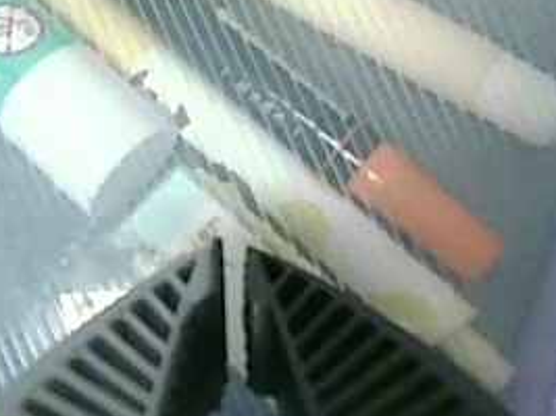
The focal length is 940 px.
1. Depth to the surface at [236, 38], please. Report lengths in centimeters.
~16.0 cm
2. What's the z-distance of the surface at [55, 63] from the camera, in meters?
~0.153 m
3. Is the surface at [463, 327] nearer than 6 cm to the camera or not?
No
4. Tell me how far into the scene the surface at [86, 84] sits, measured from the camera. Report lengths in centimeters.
~15.2 cm
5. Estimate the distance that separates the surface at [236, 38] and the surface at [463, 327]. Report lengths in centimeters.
~6.1 cm
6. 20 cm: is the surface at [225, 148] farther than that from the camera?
No
